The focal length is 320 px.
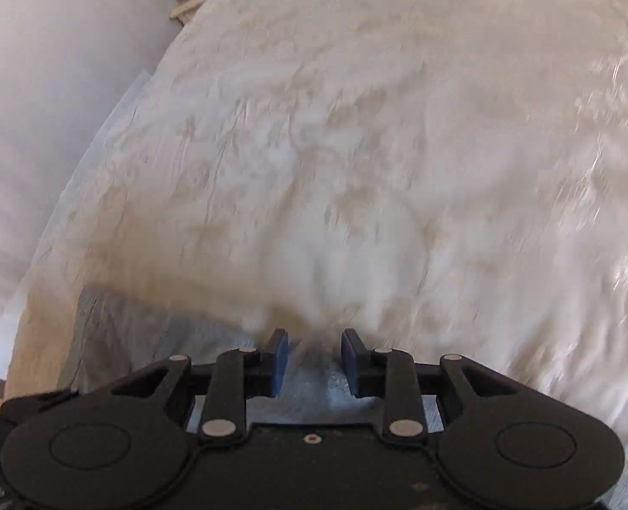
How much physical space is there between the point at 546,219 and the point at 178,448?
19.5 centimetres

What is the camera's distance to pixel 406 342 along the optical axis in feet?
0.505

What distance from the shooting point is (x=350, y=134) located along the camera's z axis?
22.1 centimetres

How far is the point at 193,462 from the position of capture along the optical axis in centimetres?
4.5

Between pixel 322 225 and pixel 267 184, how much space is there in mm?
61

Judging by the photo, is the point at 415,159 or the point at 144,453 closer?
the point at 144,453

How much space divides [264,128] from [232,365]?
0.742 ft

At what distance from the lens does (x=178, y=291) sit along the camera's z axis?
0.222 m

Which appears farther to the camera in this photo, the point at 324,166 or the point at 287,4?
the point at 287,4

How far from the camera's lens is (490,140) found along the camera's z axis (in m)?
0.178

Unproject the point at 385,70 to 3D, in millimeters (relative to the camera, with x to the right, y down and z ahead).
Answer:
(62, -161, 239)

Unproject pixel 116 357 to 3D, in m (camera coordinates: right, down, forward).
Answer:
(-0.163, 0.084, 0.215)

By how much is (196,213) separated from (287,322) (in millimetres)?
129

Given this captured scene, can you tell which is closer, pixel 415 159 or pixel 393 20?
pixel 415 159

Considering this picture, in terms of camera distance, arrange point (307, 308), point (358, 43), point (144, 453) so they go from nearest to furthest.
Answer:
1. point (144, 453)
2. point (307, 308)
3. point (358, 43)

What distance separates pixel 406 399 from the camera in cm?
6.7

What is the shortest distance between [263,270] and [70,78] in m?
1.323

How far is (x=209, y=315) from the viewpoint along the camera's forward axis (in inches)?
7.96

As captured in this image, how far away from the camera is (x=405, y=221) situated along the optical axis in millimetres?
180

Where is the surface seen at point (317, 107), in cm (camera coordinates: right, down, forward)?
(0.3, -12.3, 24.6)

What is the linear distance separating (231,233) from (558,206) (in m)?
0.218

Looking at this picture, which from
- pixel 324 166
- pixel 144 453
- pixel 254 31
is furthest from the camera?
pixel 254 31

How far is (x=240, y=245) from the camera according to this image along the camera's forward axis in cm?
21.7
